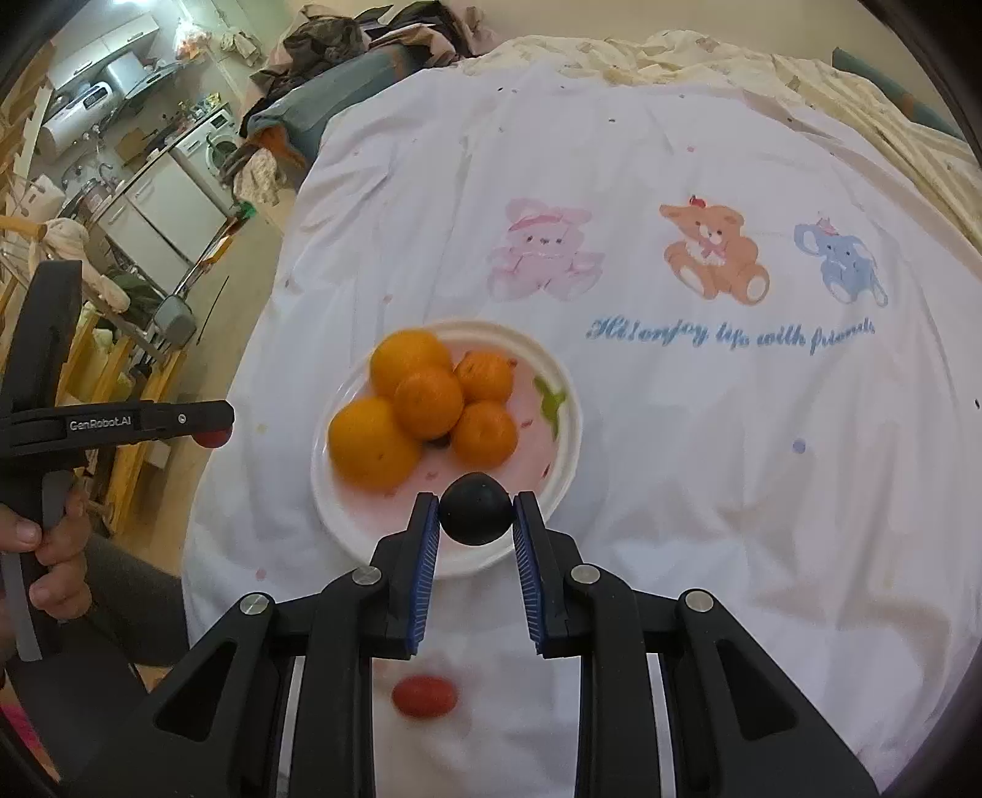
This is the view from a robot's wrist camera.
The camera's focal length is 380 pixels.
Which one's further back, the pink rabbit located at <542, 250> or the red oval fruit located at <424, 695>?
the pink rabbit
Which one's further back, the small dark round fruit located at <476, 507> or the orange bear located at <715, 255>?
the orange bear
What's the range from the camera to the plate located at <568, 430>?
about 9 in
